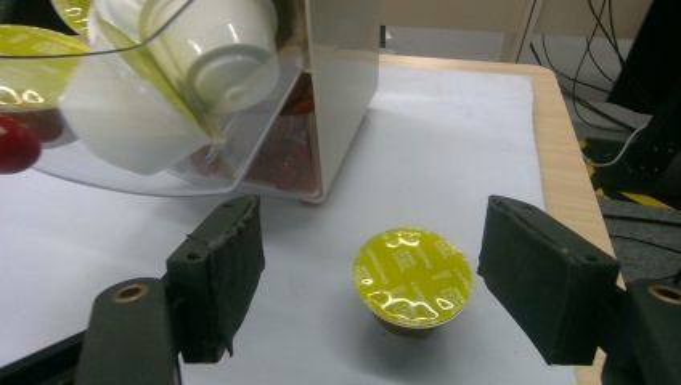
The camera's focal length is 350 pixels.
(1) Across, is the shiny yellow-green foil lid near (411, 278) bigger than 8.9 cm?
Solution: No.
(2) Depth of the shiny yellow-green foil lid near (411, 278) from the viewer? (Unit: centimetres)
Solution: ~15.5 cm.
